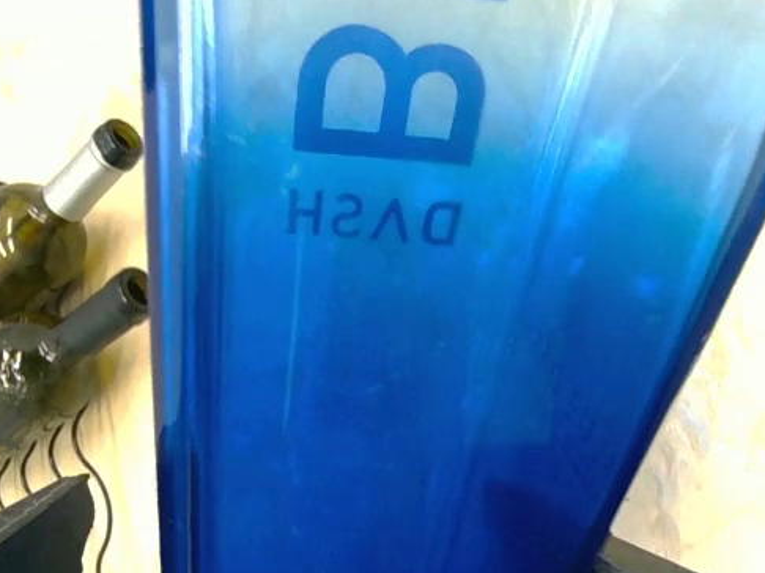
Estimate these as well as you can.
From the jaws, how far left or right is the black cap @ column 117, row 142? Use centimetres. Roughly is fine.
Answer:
left 11
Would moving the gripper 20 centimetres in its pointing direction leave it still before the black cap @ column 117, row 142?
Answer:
yep
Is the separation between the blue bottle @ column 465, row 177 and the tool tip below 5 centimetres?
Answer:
nope
